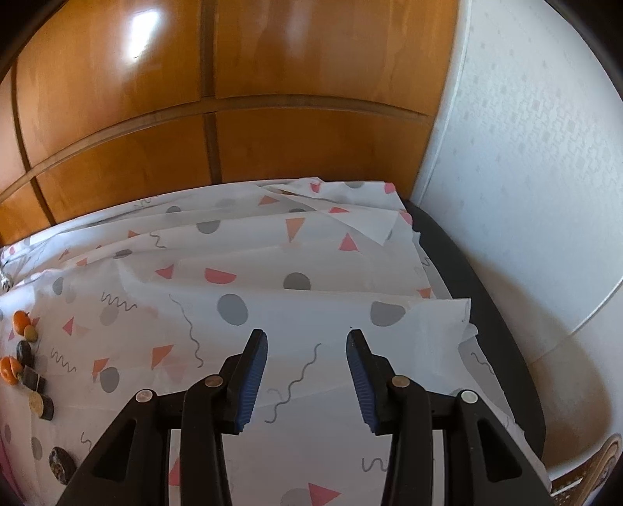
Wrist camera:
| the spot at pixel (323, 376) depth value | 19.5 cm |
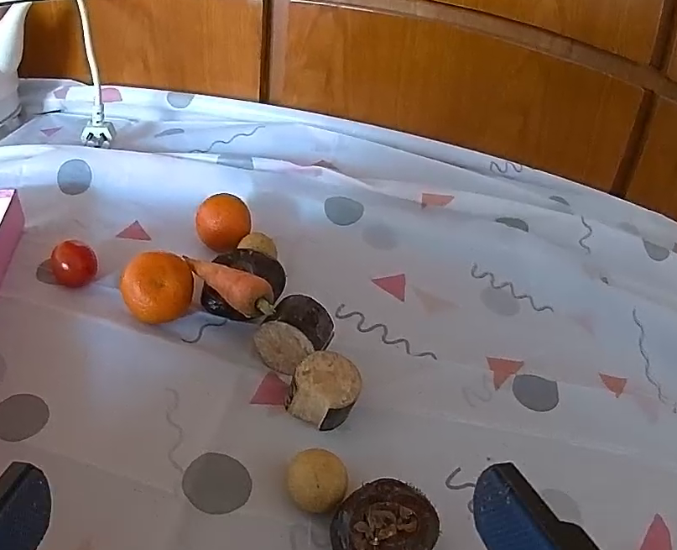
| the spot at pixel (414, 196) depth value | 40.1 cm |
